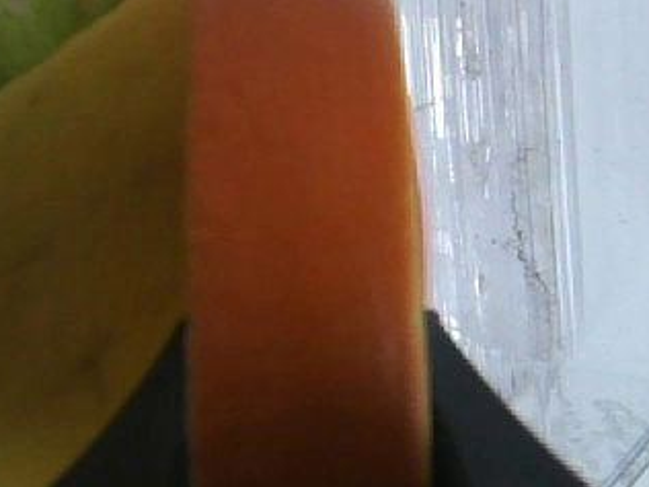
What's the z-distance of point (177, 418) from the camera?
Somewhere near 9.4 cm.
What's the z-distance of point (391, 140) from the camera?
Somewhere near 8.4 cm.
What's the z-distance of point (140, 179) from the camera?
Somewhere near 16.0 cm.
